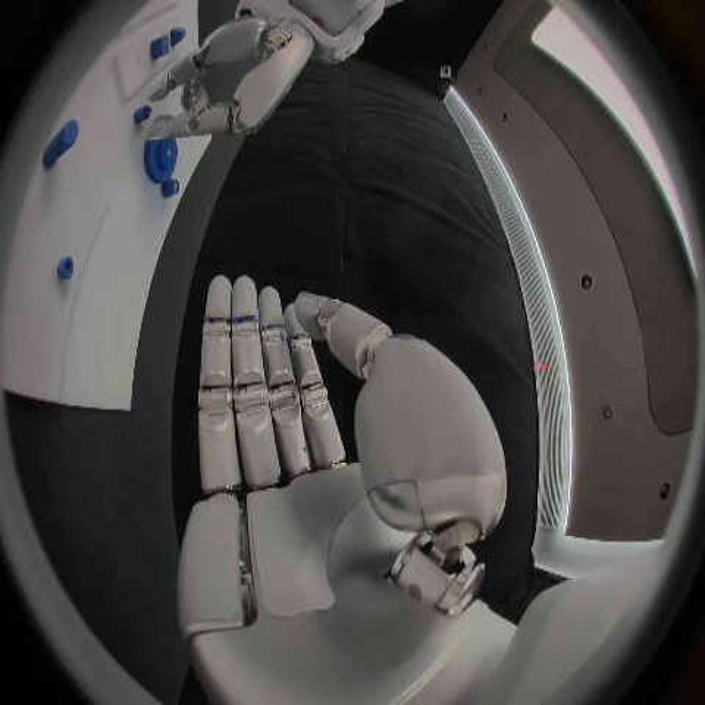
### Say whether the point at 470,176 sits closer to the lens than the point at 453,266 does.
No

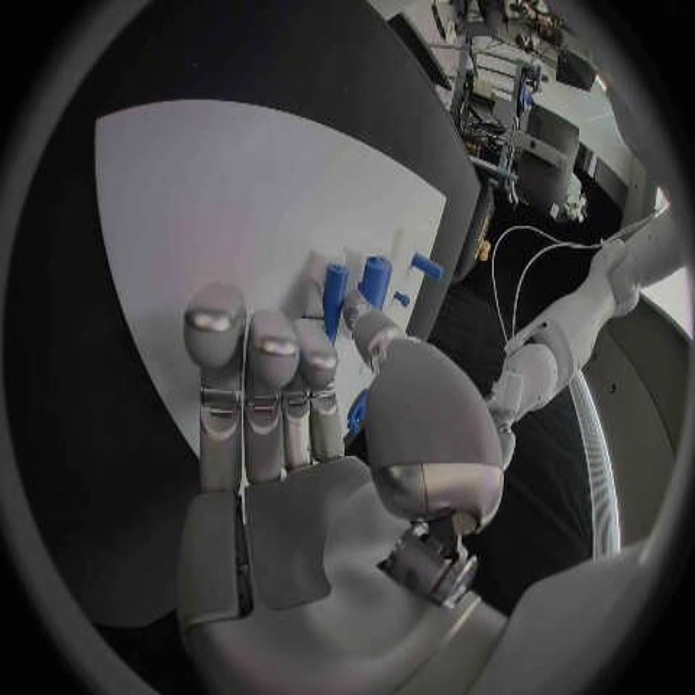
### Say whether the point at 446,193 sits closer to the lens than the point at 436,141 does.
No

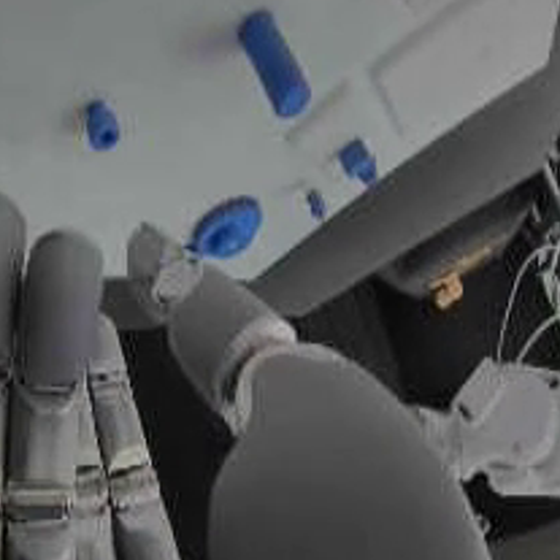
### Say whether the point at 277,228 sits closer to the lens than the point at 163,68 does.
No

